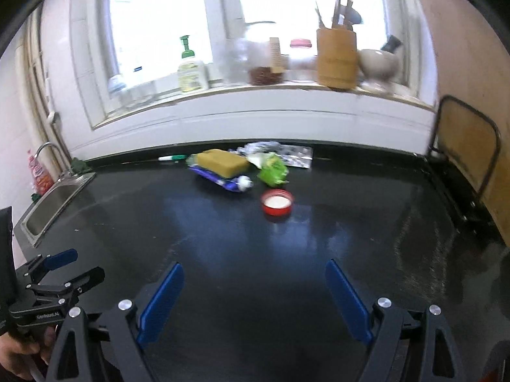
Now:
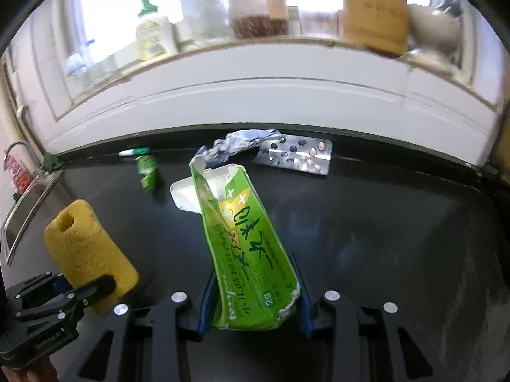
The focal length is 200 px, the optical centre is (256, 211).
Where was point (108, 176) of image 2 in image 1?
[151, 173]
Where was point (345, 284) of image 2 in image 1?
[320, 216]
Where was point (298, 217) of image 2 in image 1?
[291, 188]
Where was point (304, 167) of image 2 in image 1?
[294, 164]
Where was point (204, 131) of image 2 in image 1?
[228, 144]
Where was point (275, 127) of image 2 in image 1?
[275, 140]
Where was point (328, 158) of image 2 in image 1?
[310, 158]
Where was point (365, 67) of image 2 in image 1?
[329, 99]
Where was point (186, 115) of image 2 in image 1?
[216, 133]
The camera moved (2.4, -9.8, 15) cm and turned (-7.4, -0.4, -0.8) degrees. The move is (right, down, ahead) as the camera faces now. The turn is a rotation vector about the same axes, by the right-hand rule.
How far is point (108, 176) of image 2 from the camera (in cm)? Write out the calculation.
Match in image 1: (151, 173)
Lens distortion: too large to triangulate
Estimated depth: about 32.8 cm
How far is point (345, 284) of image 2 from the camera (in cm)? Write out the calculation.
Match in image 1: (320, 216)
Lens distortion: too large to triangulate
Estimated depth: about 16.1 cm
